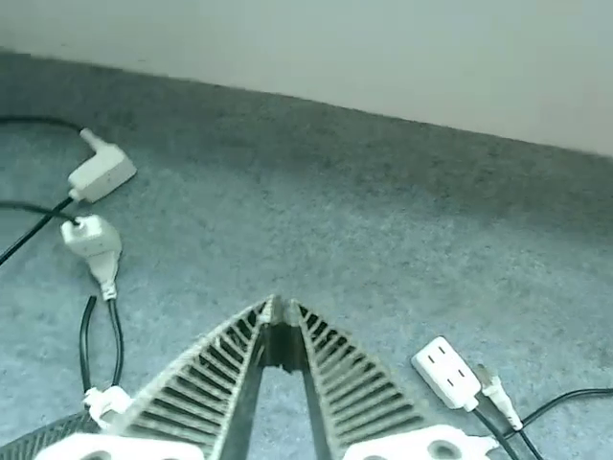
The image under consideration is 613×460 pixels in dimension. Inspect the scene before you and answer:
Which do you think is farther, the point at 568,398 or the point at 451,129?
the point at 451,129

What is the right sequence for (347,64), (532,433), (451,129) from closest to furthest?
(532,433), (347,64), (451,129)

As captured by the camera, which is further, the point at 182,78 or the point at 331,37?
the point at 182,78

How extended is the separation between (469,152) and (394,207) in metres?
0.108

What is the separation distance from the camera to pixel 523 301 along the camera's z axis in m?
0.389

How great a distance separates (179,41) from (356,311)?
0.298 metres

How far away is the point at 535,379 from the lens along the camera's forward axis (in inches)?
14.25

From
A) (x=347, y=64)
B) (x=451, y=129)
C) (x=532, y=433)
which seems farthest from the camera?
(x=451, y=129)

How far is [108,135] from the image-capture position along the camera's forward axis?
435 millimetres

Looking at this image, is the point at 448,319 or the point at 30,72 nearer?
the point at 448,319

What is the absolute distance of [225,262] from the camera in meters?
0.385

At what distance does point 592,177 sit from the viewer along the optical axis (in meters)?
0.453

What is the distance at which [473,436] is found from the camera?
1.072 feet

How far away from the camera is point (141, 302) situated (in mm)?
365

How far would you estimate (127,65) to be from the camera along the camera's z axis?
17.54 inches

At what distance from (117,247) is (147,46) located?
0.197 meters

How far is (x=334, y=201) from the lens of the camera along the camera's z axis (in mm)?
418

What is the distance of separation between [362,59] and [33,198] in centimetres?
33.0

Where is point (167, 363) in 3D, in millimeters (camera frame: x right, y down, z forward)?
(-120, 106, 346)

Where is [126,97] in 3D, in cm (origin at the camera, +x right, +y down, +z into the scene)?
(-19.9, -13.9, 45.3)

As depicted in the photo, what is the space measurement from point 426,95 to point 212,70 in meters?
0.214

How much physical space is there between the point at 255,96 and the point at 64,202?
0.694 ft

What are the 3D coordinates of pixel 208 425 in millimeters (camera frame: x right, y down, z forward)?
(-21, 37, 83)
